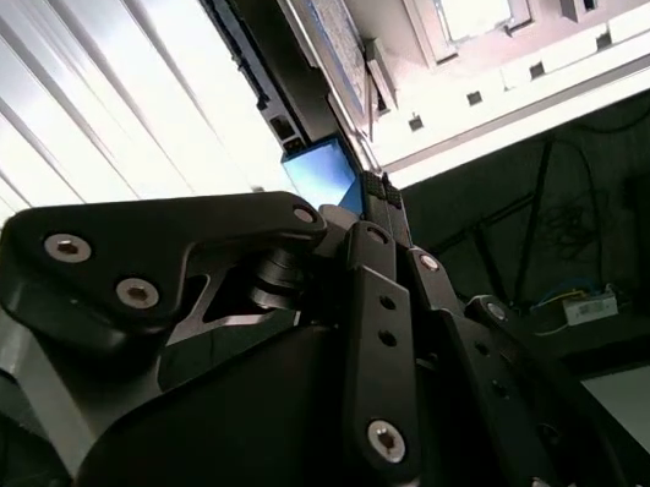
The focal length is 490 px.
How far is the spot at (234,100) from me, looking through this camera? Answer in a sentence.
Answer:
Relative to the camera, the spot at (234,100) sits at a depth of 310 mm.
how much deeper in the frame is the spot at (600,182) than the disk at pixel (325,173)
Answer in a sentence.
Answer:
Along the optical axis, the spot at (600,182) is offset behind the disk at pixel (325,173) by 1093 mm.
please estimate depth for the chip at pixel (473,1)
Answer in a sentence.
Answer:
From where the picture was taken, the chip at pixel (473,1) is about 251 mm away.
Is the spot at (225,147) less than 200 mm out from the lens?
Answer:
No
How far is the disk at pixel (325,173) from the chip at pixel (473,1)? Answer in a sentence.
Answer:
Going straight from the disk at pixel (325,173) to the chip at pixel (473,1) covers 159 mm.
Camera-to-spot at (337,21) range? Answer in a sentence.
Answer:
The spot at (337,21) sits 213 mm from the camera.
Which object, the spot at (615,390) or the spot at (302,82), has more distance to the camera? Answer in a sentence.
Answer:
As for the spot at (615,390) and the spot at (302,82), the farther away is the spot at (615,390).
